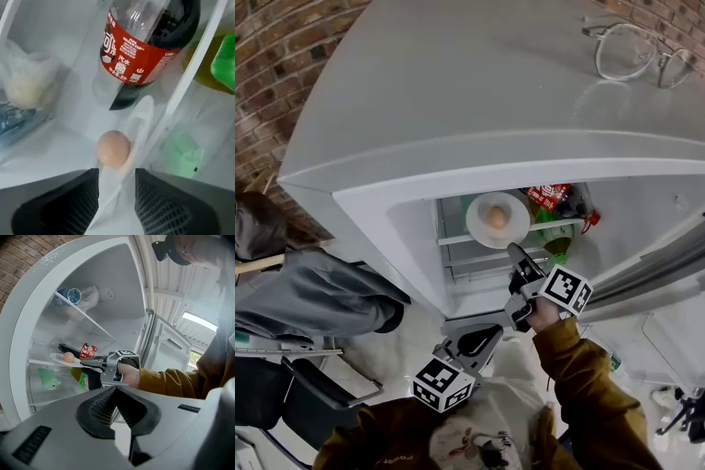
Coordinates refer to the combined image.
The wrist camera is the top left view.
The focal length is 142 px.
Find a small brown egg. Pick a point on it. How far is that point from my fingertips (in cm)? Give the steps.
Where the fingertips would meet: pixel (106, 170), depth ~ 10.7 cm
Small brown egg: pixel (112, 147), depth ~ 15.7 cm
Ahead = object depth - fingertip depth = 15.7 - 10.7 = 5.0 cm
Right of the fingertips ~ 0.5 cm
Down from the fingertips ~ -0.3 cm
Straight-line distance = sqrt(ahead**2 + right**2 + down**2) = sqrt(5.0**2 + 0.5**2 + (-0.3)**2) = 5.0 cm
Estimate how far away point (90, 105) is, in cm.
42.7
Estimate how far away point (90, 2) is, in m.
0.357
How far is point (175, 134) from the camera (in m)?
0.366
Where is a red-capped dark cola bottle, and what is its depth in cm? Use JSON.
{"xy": [147, 44], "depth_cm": 13.7}
